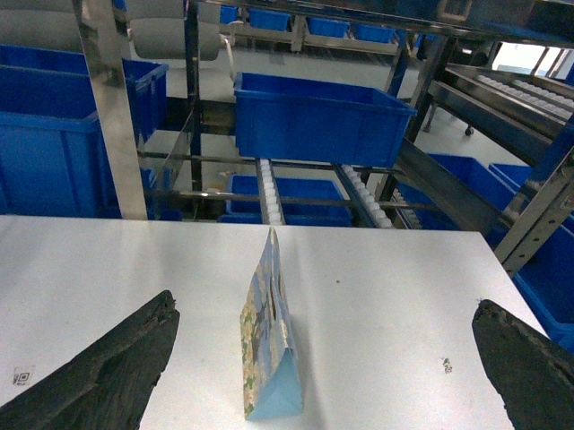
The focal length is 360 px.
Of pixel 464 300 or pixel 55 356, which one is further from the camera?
pixel 464 300

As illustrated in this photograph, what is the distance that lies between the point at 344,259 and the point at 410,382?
190 mm

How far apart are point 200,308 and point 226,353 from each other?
69mm

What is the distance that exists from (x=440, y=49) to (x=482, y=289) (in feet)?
2.61

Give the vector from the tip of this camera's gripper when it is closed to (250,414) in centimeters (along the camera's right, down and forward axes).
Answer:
(-5.1, 16.0, 24.1)

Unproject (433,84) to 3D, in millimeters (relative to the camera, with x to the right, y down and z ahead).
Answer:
(419, -419, 1081)

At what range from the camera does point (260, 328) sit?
0.34 meters

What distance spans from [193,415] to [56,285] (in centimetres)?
24.2

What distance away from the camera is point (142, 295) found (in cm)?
44.5

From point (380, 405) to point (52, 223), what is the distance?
0.49 m

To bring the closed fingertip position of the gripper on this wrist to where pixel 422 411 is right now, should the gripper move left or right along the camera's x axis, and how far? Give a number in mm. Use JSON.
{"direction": "right", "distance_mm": 128}

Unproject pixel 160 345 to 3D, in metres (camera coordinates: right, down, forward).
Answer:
(-0.033, 0.030, 0.088)

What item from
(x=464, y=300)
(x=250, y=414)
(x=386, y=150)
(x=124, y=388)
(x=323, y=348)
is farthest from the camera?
(x=386, y=150)

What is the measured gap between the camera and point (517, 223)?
63.2 cm

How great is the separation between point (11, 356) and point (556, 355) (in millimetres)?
469

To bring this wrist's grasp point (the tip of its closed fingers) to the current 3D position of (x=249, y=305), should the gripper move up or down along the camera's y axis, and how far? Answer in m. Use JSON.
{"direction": "down", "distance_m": 0.069}

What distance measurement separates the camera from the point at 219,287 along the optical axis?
0.47 metres

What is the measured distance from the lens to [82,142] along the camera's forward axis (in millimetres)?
526

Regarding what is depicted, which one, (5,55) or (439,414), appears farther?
(5,55)

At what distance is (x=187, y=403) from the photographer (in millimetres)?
357

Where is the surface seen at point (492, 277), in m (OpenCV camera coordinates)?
(0.307, 0.084, 0.556)

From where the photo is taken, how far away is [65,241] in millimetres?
486

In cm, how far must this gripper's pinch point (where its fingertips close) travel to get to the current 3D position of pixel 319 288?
39.3

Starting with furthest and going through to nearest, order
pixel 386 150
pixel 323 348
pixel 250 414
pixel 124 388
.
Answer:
1. pixel 386 150
2. pixel 323 348
3. pixel 250 414
4. pixel 124 388

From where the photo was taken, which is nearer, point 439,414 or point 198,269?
point 439,414

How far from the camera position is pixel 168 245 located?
507 mm

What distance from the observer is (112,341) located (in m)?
0.08
